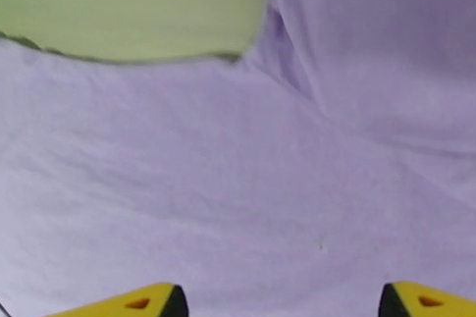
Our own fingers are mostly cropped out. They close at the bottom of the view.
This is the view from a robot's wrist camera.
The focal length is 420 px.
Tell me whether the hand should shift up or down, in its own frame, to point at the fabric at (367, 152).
Down.
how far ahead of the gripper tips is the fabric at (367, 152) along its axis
12.7 centimeters.
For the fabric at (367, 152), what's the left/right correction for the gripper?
Right: 4.0 centimeters.
